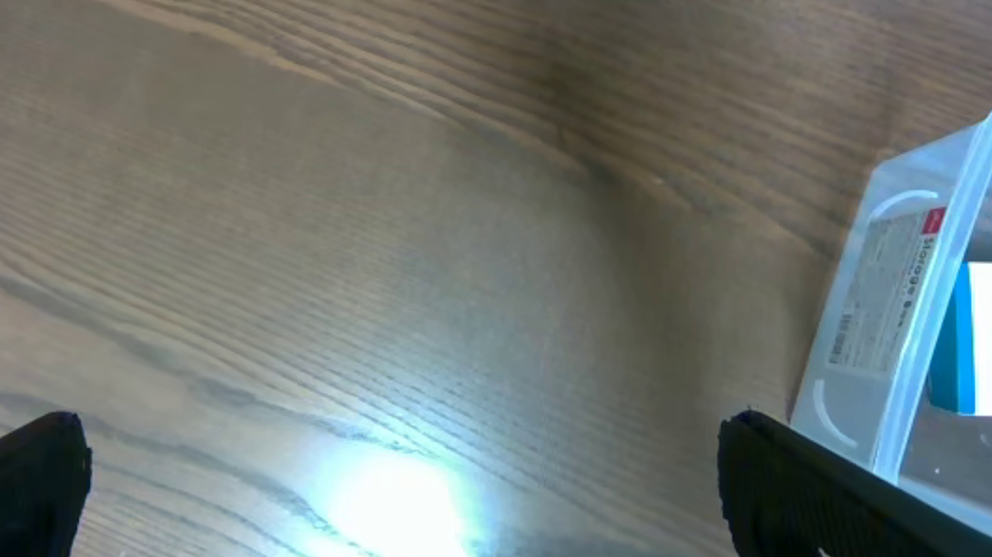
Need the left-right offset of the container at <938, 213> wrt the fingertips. Right by 24.2 cm
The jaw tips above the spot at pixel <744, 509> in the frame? Yes
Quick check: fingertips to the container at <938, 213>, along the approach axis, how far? 18.5 cm
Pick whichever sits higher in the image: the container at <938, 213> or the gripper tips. The container at <938, 213>
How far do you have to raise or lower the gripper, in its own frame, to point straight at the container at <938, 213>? Down by 4.7 cm
